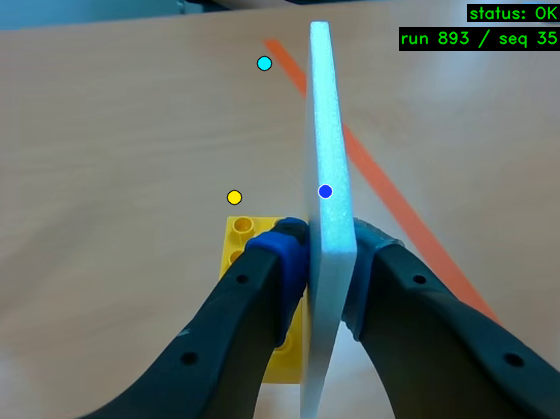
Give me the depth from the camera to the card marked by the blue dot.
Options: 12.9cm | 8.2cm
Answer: 8.2cm
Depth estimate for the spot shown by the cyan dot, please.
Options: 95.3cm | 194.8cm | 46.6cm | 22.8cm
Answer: 46.6cm
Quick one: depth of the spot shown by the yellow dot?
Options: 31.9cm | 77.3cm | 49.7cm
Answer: 31.9cm
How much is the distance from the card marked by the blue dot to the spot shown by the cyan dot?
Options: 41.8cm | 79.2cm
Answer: 41.8cm
